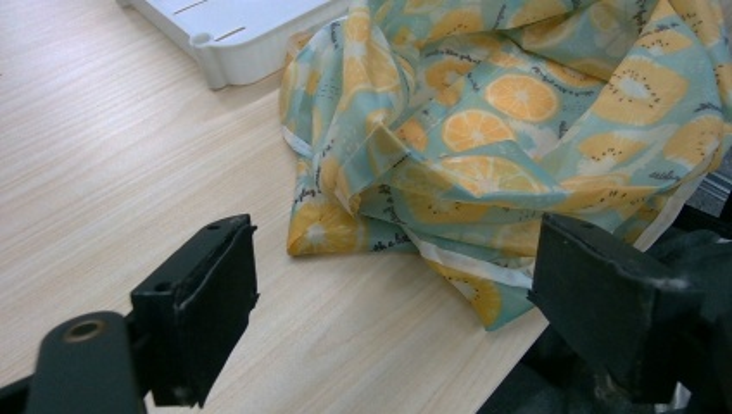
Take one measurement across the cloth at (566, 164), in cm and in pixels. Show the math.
Actual size ≈ 20.9 cm
Edges: (299, 164), (719, 164)
Size in the image = 719 - 299 = 420 px
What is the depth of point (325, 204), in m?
0.20
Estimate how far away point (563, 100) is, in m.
0.26
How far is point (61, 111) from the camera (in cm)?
26.2
